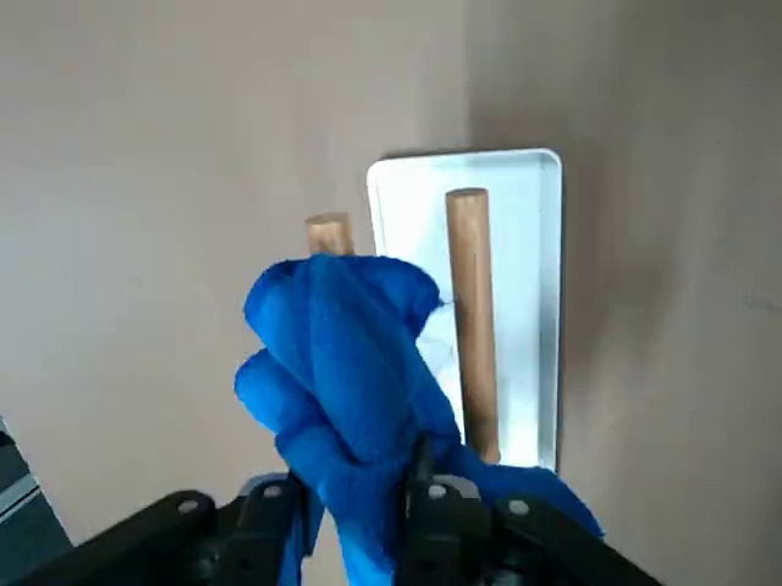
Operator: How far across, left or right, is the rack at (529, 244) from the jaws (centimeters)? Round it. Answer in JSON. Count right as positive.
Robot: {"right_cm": 8}
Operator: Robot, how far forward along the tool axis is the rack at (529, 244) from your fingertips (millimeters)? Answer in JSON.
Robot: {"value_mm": 113}
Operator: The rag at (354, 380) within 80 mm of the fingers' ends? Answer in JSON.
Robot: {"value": true}
